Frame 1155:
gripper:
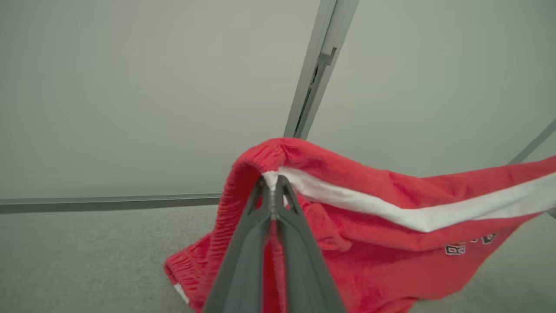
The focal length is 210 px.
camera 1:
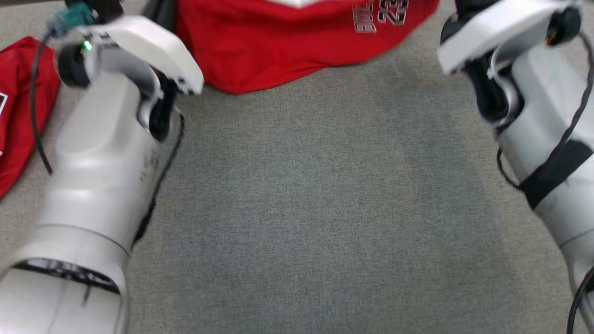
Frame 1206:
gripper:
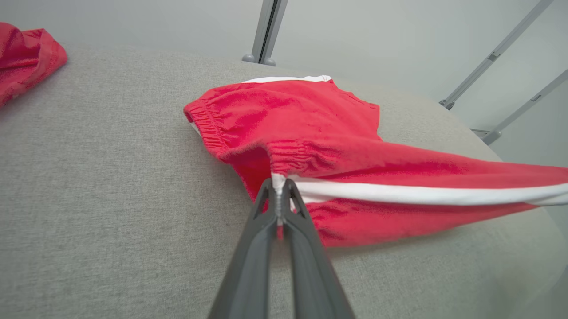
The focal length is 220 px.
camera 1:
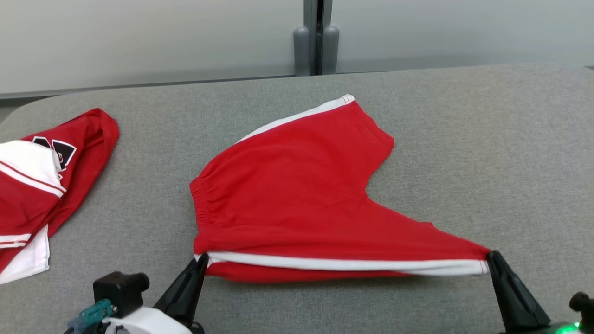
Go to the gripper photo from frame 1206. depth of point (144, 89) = 9.9 inches
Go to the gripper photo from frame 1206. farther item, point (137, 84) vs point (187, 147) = point (137, 84)
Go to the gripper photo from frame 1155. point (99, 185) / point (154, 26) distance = 13.0 inches
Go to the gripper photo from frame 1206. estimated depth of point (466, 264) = 10.0 inches
